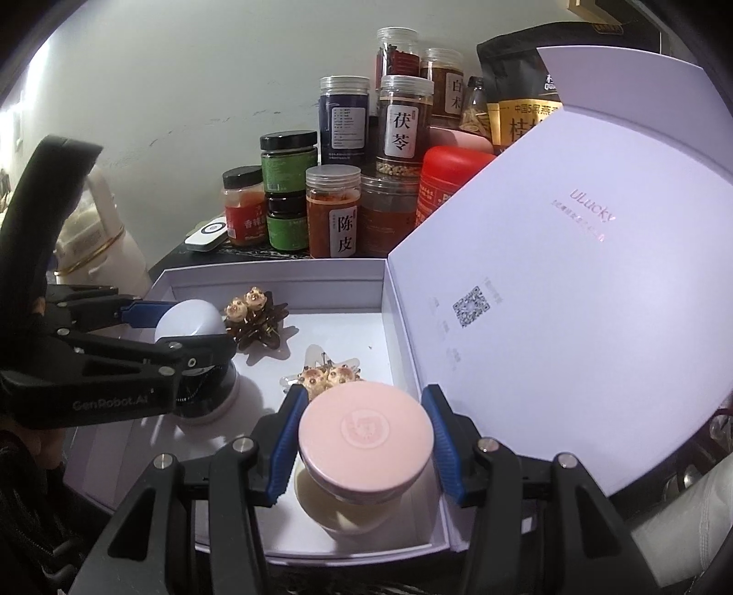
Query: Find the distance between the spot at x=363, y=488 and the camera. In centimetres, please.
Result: Around 7.7 cm.
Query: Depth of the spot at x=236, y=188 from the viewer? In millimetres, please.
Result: Around 319 mm.
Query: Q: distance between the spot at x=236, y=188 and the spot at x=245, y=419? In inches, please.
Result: Around 11.5 in.
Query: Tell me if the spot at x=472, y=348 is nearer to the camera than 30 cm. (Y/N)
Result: Y.
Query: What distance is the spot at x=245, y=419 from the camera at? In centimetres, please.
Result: Around 18.3 cm.
